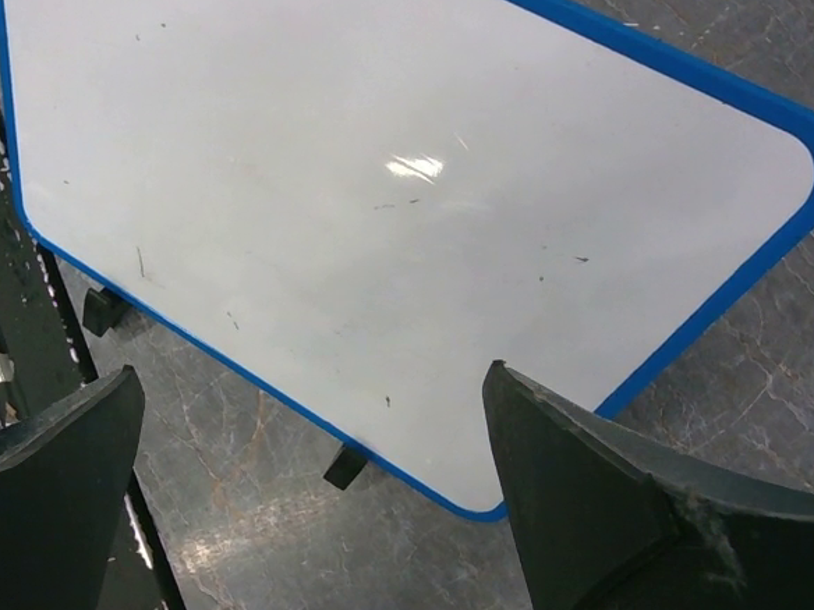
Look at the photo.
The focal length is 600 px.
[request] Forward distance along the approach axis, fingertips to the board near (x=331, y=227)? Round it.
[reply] approx. 9 cm
